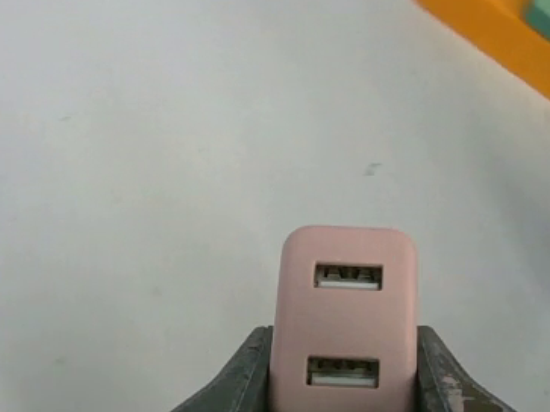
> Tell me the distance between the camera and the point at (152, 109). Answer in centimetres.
30
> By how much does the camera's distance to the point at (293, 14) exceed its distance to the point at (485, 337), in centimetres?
6
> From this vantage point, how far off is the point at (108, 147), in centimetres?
28
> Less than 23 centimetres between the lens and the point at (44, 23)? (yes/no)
No
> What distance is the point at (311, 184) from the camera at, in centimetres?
31
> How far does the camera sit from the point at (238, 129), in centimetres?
31
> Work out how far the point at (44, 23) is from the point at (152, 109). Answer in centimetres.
6
